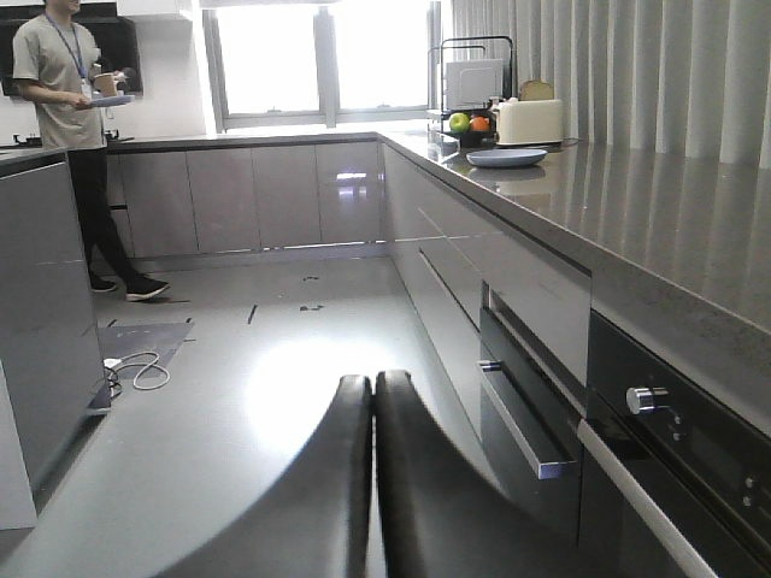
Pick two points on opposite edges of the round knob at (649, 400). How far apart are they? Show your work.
Real span ≈ 4.4 cm
Opposite edges: (627, 400), (665, 400)
Span in pixels = 665 − 627 = 38 px
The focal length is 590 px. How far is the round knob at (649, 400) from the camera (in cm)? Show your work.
Distance from the camera = focal length × real span ÷ span in pixels = 590 × 4.4 ÷ 38 = 68.3 cm
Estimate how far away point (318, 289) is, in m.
3.37
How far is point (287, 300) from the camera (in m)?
3.23
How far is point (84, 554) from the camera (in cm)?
141.3
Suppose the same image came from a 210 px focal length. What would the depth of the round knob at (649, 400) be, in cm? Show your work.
Distance from the camera = focal length × real span ÷ span in pixels = 210 × 4.4 ÷ 38 = 24.3 cm
